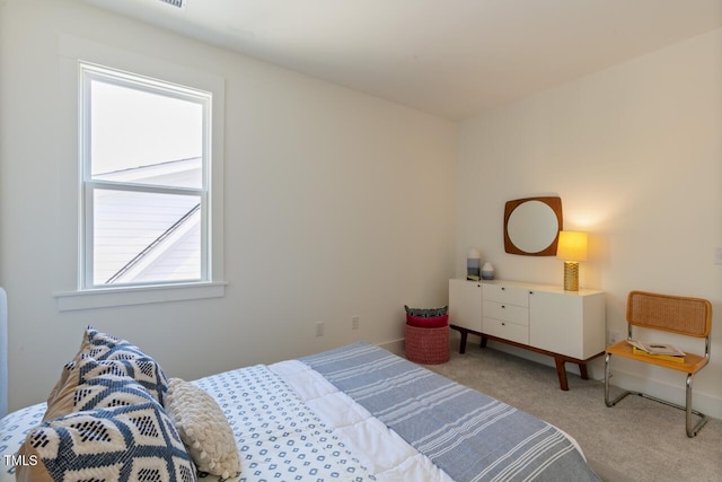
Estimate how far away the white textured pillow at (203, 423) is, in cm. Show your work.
Edges: (177, 378), (230, 479)
True size ≈ 35.1 cm
Apparent size = sqrt((230 - 177)^2 + (479 - 378)^2) = 114 px
Focal length ≈ 340 px
Distance = focal length * true size / apparent size = 340 * 35.1 / 114 = 104.7 cm
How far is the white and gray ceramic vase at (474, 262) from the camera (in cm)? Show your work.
Edges: (473, 248), (473, 280)
True size ≈ 35.2 cm
Apparent size = 280 - 248 = 32 px
Distance = focal length * true size / apparent size = 340 * 35.2 / 32 = 374.0 cm
